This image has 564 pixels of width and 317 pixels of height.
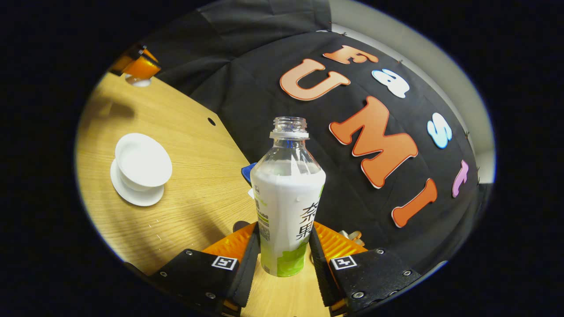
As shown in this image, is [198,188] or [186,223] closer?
[186,223]

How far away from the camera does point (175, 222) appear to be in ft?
0.45

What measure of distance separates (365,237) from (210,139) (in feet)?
2.35

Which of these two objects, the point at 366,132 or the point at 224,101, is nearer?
the point at 366,132

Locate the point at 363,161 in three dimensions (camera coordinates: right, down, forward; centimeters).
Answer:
(29.3, -0.1, 45.4)

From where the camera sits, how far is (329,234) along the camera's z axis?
105 mm

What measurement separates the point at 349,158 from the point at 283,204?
0.46 metres

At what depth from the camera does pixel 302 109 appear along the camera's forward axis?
539 mm

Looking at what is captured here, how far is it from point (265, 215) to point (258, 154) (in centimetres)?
49.6

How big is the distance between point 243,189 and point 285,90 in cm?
50.6

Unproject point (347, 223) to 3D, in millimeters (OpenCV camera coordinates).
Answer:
(245, 262, 450)

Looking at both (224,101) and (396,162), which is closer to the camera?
(396,162)

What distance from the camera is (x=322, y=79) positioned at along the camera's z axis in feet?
1.77

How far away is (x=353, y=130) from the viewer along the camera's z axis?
477 millimetres

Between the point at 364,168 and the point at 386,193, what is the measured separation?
0.14 metres

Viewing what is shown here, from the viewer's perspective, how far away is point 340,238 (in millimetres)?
94

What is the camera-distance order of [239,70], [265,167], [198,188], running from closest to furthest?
[265,167] → [198,188] → [239,70]

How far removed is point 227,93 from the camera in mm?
623

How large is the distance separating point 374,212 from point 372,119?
0.41 m

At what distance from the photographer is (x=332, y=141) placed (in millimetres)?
497

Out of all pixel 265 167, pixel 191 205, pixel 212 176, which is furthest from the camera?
pixel 212 176

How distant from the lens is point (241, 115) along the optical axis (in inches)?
23.93

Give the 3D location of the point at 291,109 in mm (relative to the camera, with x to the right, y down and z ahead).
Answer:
(39, -245, 550)
